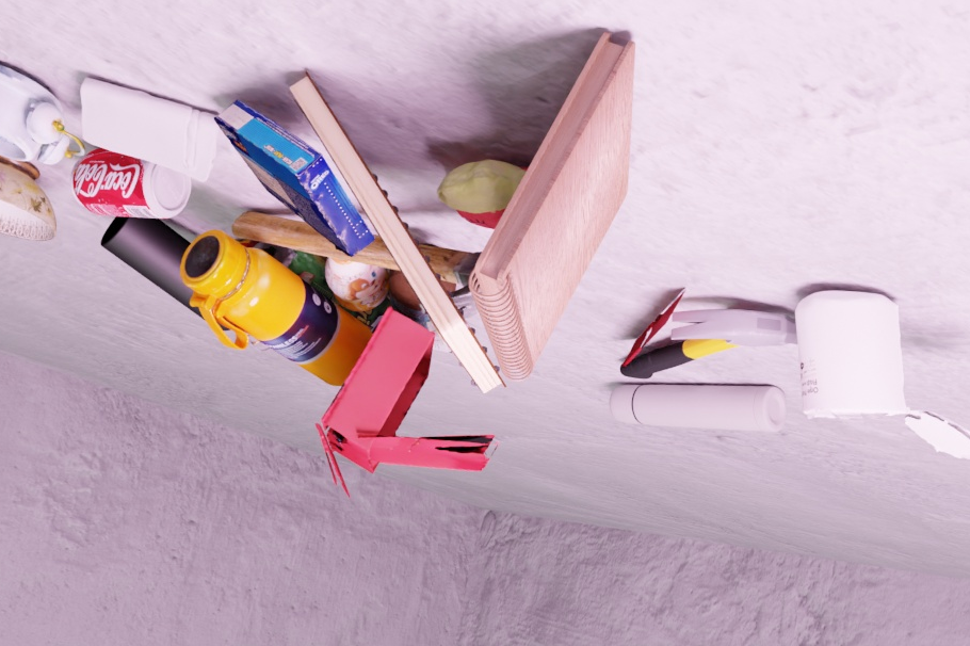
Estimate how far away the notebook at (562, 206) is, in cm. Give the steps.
Edges: (635, 45), (483, 327)
Real span across the view ≈ 20.3 cm
Span in pixels = sqrt((635 - 483)^2 + (327 - 45)^2) = 320 px
Focal length ≈ 980 px
Distance = focal length * real span / span in pixels = 980 * 20.3 / 320 = 62.2 cm
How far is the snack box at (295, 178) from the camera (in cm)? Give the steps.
Edges: (221, 112), (374, 239)
Real span across the view ≈ 14.7 cm
Span in pixels = sqrt((374 - 221)^2 + (239 - 112)^2) = 199 px
Distance = focal length * real span / span in pixels = 980 * 14.7 / 199 = 72.4 cm
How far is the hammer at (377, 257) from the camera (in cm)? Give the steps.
Edges: (234, 221), (474, 310)
Real span across the view ≈ 23.4 cm
Span in pixels = sqrt((474 - 234)^2 + (310 - 221)^2) = 256 px
Distance = focal length * real span / span in pixels = 980 * 23.4 / 256 = 89.6 cm
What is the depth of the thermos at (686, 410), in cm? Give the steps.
Edges: (609, 404), (786, 409)
Real span across the view ≈ 22.0 cm
Span in pixels = sqrt((786 - 609)^2 + (409 - 404)^2) = 177 px
Distance = focal length * real span / span in pixels = 980 * 22.0 / 177 = 121.8 cm
